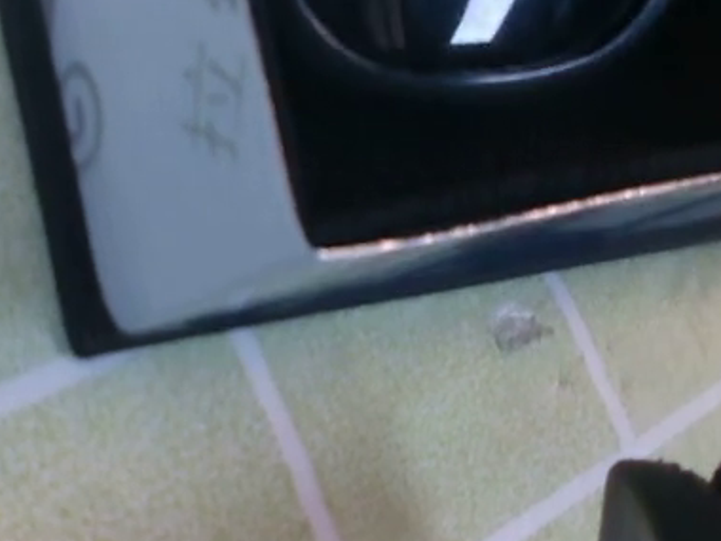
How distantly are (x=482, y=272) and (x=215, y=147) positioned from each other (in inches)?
2.03

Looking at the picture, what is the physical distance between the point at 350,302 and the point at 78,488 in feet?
0.125

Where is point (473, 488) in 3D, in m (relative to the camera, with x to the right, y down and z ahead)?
(0.014, 0.027, 0.144)

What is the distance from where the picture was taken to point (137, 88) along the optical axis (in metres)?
0.105

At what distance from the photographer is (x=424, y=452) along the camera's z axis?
0.140 metres

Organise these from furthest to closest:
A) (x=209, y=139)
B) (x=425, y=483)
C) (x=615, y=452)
1. (x=615, y=452)
2. (x=425, y=483)
3. (x=209, y=139)

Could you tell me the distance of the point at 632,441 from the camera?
0.162 meters

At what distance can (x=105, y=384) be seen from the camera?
0.386 ft

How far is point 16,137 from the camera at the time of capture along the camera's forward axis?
0.390 feet

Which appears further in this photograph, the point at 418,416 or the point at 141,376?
the point at 418,416

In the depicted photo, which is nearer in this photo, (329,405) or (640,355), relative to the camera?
(329,405)

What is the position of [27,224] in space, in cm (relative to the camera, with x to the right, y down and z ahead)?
(-3.5, -0.5, 11.7)

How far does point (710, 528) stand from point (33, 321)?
6.6 cm

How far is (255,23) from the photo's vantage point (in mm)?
90

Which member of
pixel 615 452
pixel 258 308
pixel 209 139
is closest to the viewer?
pixel 209 139

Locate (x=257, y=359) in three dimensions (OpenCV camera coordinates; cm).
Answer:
(-1.2, 1.0, 13.0)

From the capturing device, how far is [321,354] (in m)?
0.135

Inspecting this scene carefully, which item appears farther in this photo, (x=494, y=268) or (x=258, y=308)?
(x=494, y=268)

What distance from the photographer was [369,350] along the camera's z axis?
139 millimetres

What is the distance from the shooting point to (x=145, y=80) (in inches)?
4.09

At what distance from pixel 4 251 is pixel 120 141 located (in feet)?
0.058

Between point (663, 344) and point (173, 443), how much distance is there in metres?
0.081

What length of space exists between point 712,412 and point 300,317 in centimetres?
7.2
